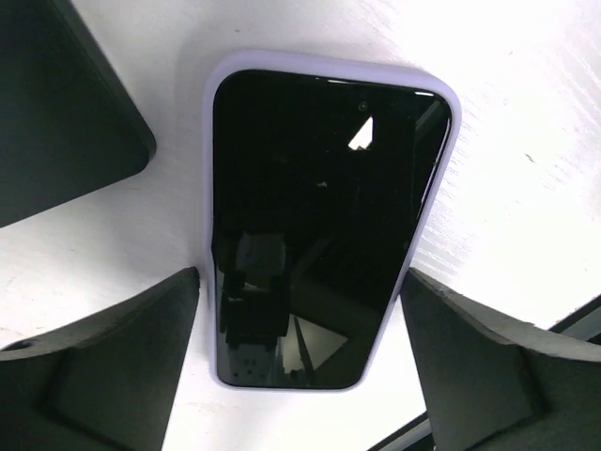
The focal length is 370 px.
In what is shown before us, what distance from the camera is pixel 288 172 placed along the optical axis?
0.12m

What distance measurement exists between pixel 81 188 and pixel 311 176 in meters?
0.08

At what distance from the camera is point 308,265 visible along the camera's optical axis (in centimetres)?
13.9

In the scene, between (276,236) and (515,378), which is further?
(276,236)

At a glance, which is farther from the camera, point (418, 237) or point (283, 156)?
point (418, 237)

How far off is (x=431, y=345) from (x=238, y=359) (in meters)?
0.09

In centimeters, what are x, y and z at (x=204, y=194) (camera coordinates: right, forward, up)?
(-3.3, 12.3, 1.2)

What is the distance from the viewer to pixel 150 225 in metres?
0.14

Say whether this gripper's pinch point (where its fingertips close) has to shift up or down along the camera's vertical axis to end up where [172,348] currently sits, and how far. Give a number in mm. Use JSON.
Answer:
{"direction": "down", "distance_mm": 21}

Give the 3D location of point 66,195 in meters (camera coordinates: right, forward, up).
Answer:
(-0.079, 0.122, 0.012)

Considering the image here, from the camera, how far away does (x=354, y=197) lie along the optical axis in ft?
0.41

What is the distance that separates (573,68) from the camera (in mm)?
110

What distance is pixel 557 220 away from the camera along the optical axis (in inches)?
5.69

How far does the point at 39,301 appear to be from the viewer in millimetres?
155

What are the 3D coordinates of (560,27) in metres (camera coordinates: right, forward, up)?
(0.073, 0.104, 0.058)

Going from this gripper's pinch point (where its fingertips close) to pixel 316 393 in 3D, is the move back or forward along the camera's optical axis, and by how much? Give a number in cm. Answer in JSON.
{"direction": "forward", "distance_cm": 6.0}

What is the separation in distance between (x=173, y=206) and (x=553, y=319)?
0.611ft

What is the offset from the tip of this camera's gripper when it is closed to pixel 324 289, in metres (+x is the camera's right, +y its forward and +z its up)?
(0.010, -0.003, -0.006)

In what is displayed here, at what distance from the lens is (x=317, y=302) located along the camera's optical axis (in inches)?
5.92

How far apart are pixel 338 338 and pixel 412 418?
113 millimetres

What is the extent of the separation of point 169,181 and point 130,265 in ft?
0.14

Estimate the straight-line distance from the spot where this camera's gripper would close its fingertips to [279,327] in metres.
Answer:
0.03

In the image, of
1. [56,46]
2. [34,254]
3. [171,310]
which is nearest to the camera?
[56,46]

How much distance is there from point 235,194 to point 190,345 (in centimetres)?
9.4

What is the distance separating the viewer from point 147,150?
0.11 m

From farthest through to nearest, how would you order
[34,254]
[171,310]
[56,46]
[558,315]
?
1. [558,315]
2. [34,254]
3. [171,310]
4. [56,46]

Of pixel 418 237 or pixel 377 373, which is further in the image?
pixel 377 373
